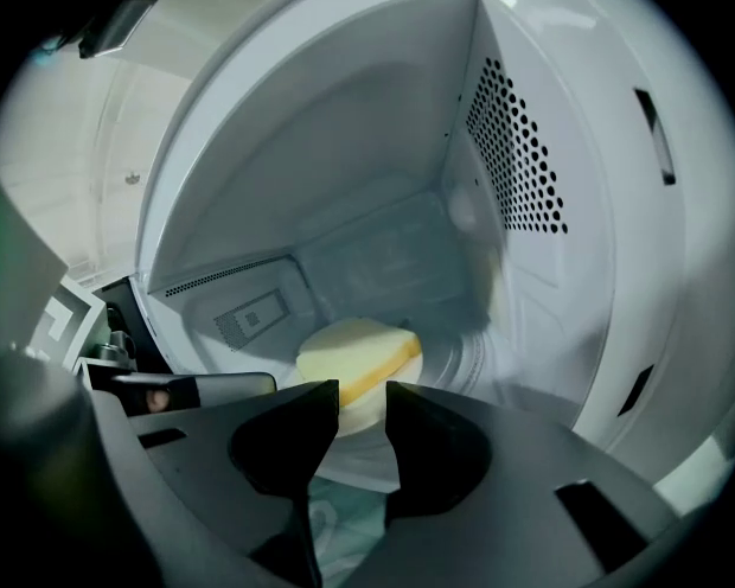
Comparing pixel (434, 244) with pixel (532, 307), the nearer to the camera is pixel (532, 307).
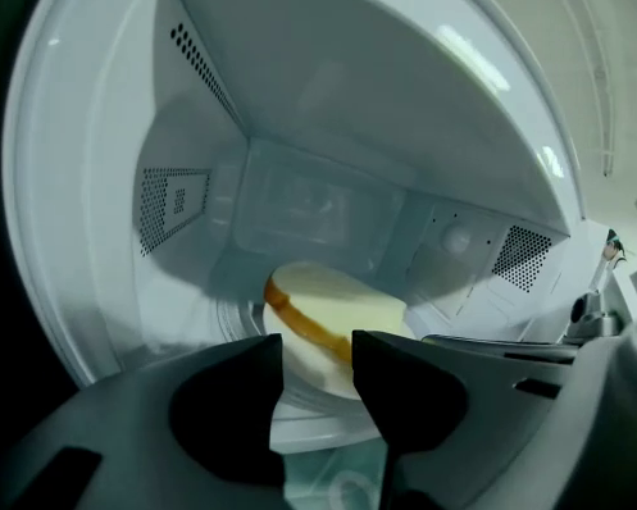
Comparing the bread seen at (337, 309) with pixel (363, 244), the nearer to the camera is the bread seen at (337, 309).
